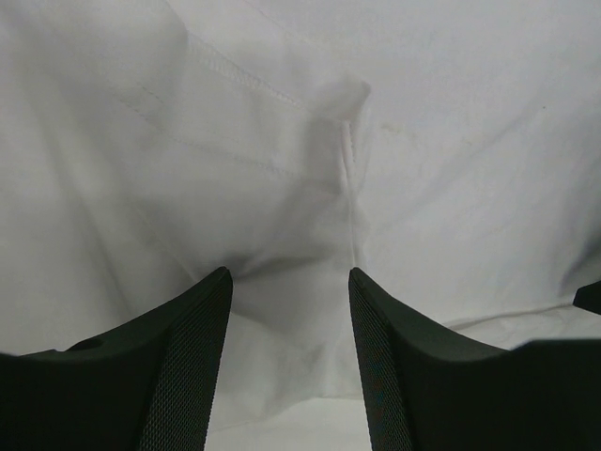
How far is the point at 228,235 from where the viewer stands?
147 mm

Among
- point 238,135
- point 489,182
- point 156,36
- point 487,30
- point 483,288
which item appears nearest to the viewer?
point 156,36

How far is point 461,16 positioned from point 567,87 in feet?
0.284

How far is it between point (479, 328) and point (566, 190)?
0.102 meters

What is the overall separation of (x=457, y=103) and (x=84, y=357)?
17.6 cm

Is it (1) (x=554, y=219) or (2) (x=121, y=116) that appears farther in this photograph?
(1) (x=554, y=219)

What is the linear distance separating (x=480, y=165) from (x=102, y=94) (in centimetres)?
17.3

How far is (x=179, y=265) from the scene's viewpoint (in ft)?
0.474

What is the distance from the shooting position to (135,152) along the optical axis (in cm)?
12.5

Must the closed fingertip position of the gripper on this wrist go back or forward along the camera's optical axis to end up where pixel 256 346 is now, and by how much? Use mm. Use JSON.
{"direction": "forward", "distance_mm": 23}

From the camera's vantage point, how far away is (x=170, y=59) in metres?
0.120

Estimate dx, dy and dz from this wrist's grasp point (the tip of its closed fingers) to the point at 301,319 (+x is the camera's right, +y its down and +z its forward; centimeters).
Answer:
(0.6, 2.4, 2.7)

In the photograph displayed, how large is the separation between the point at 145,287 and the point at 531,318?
256mm

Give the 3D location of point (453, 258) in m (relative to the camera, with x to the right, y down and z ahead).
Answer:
(0.084, 0.016, 0.204)

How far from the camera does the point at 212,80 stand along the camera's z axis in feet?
0.417

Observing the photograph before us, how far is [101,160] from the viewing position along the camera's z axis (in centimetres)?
12.2

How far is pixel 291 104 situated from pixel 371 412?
0.109 metres

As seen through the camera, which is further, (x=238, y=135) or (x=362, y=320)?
(x=238, y=135)

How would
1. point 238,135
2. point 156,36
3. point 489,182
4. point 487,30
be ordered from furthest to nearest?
point 489,182, point 487,30, point 238,135, point 156,36

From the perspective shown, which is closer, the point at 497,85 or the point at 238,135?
the point at 238,135

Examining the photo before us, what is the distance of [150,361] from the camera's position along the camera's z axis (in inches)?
2.87

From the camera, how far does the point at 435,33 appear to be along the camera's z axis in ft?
0.510

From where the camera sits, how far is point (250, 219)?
148mm

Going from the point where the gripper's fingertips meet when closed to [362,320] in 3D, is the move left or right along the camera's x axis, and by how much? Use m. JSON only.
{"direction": "right", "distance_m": 0.025}

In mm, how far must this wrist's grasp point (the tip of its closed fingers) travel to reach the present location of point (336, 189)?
43

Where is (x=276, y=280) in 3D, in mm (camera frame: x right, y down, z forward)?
(-12, 22, 164)

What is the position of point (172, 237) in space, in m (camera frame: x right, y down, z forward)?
(-0.050, 0.003, 0.140)
